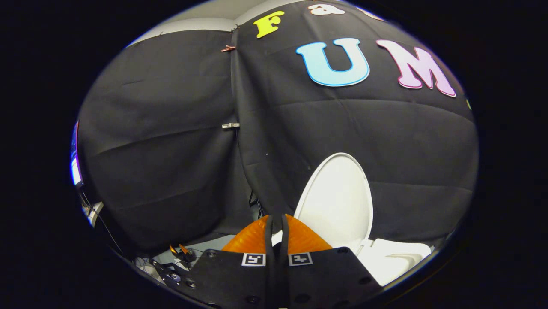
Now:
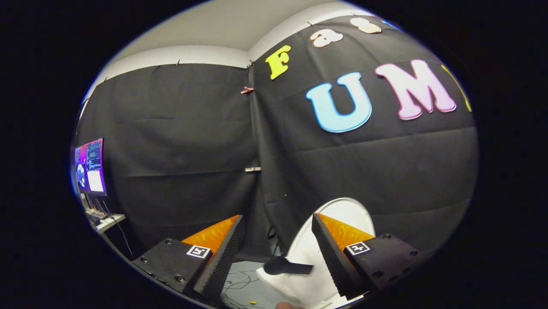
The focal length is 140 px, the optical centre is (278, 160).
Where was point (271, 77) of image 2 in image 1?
[258, 36]
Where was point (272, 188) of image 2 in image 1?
[251, 148]
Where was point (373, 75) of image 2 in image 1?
[374, 45]
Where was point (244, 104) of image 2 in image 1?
[224, 61]
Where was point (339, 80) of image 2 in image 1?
[335, 42]
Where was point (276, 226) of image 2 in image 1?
[258, 191]
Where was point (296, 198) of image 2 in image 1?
[278, 159]
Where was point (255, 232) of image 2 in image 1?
[235, 199]
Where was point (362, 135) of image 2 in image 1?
[358, 93]
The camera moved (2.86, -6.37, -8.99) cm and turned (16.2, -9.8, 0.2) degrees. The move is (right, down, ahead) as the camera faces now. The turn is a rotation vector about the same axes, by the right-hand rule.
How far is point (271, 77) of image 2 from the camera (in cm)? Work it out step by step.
Same point in image 1: (258, 36)
Lens distortion: too large to triangulate
Estimated depth: about 97.9 cm
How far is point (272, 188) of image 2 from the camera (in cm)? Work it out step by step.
Same point in image 1: (251, 148)
Lens distortion: small
Without the rotation = (251, 148) rotated by (-16.2, 9.8, -0.2) degrees = (275, 188)
Parallax in x = 275 - 272 = 3 px, too small to triangulate
Estimated depth: about 100.2 cm
